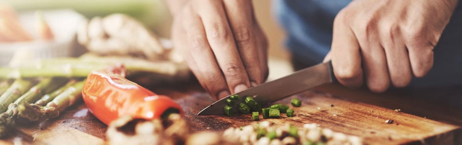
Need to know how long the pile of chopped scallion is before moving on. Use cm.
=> 8.6
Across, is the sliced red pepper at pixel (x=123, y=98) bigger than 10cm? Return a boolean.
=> False
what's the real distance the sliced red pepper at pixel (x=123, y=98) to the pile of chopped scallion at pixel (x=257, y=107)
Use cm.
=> 16.0
